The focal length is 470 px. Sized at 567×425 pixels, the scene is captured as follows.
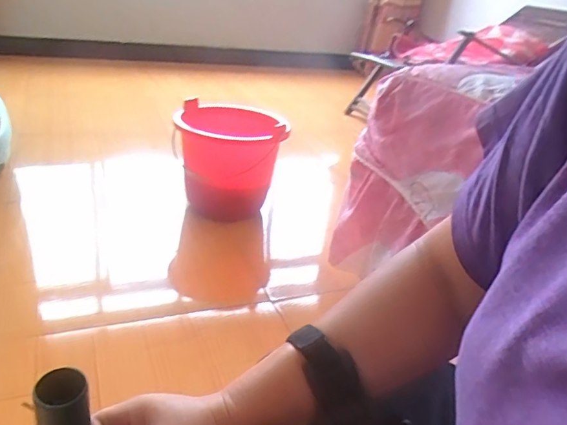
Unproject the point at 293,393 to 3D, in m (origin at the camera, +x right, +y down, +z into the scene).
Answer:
(0.007, 0.134, 0.346)

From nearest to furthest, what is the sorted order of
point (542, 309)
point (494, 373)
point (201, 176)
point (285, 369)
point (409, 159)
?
1. point (542, 309)
2. point (494, 373)
3. point (285, 369)
4. point (409, 159)
5. point (201, 176)

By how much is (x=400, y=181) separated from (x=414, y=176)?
3.5 cm

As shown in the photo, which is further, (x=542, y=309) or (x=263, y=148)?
(x=263, y=148)

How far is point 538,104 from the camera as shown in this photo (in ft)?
0.845

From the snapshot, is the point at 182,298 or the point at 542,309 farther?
the point at 182,298

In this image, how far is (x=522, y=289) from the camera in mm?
230

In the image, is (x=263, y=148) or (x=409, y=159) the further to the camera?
(x=263, y=148)

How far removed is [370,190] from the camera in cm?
100.0

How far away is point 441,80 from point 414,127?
9.3 centimetres

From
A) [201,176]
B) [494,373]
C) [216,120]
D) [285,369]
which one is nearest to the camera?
[494,373]

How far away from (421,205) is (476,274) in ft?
1.914

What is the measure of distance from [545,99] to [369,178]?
2.518 feet

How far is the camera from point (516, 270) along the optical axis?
23.7cm

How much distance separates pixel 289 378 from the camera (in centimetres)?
35.0

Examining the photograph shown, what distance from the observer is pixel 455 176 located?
80.7 centimetres

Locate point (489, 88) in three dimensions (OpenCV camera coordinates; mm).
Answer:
(339, -205, 801)

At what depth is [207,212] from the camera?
4.393 feet

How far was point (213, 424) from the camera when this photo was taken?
0.324 m

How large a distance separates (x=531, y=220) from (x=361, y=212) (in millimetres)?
789

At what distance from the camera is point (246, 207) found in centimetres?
137.0

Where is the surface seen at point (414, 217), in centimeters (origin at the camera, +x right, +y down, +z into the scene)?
(25.0, 0.9, 92.2)

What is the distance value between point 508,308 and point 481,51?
269.3 centimetres
